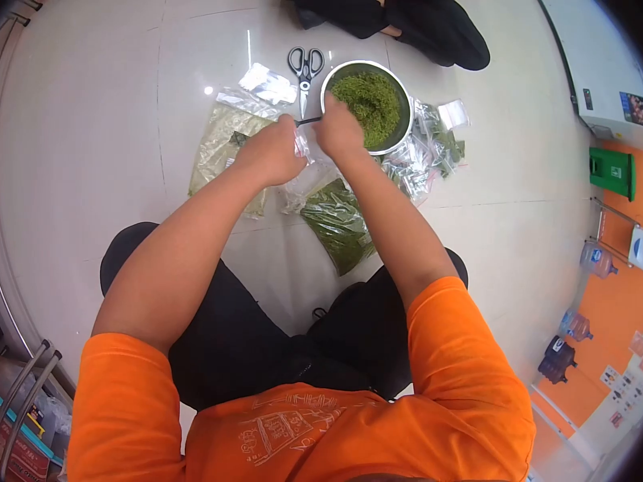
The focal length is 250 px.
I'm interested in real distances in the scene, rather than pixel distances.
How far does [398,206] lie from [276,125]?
208 mm

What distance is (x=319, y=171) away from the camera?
575 millimetres

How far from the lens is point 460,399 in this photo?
0.172 meters

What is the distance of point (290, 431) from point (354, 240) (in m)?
0.463

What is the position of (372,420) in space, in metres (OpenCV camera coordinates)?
(0.052, 0.171, 0.188)

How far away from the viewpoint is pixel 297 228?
23.98 inches

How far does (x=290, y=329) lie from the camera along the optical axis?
2.211 feet

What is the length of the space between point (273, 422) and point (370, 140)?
579 mm

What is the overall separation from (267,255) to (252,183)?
1.165 feet

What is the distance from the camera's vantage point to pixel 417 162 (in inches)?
24.12

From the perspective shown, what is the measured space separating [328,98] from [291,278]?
439mm

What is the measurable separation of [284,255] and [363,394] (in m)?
0.386

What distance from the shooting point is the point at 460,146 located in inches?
26.02

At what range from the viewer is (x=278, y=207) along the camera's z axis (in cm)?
57.8

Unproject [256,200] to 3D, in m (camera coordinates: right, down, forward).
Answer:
(-0.141, -0.088, 0.526)

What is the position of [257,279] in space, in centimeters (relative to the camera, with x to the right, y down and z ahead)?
(-16.2, 9.7, 61.5)

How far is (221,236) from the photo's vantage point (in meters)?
0.253

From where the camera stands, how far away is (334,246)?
60.3 centimetres
